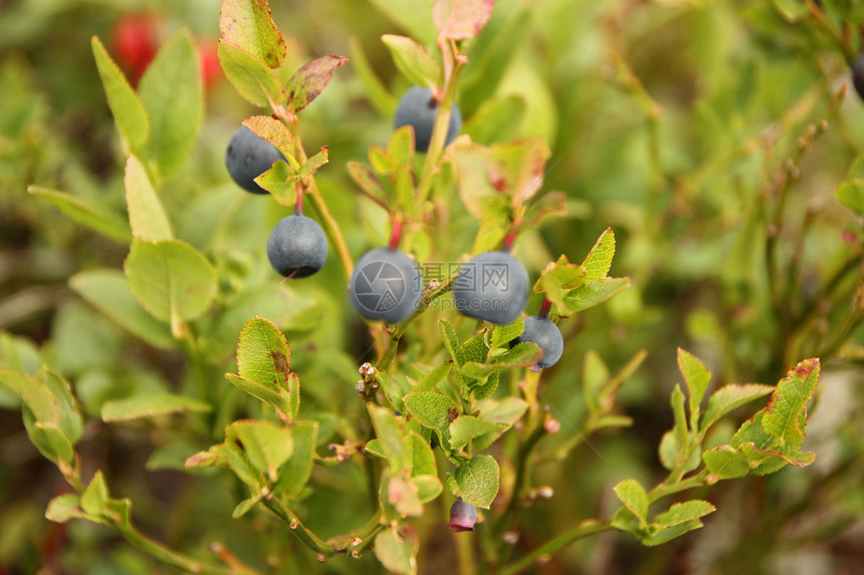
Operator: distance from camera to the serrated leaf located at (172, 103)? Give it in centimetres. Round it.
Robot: Approx. 14 cm
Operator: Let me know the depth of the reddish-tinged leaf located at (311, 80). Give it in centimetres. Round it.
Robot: Approx. 11 cm
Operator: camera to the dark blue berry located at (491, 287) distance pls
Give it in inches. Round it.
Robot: Approx. 4 in
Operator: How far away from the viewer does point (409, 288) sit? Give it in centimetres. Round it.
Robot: Approx. 10 cm
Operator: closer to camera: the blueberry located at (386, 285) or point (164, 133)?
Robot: The blueberry located at (386, 285)
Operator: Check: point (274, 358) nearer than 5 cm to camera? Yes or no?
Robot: No
